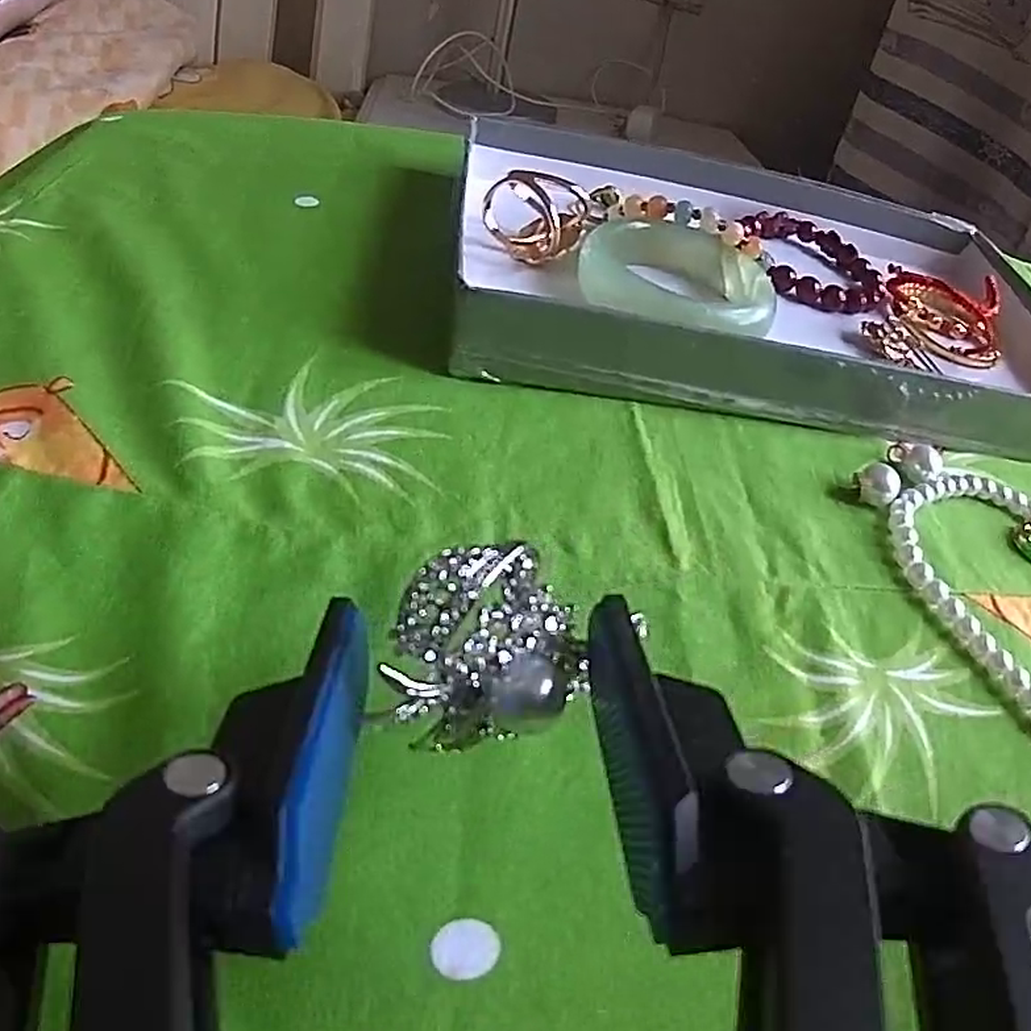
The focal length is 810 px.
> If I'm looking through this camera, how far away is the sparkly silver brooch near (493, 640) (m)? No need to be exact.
0.11 metres
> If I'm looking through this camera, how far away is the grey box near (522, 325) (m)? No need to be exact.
0.24 metres
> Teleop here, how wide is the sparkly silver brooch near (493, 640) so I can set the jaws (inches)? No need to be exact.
1 inch
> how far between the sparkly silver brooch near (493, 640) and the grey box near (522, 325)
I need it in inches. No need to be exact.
5 inches
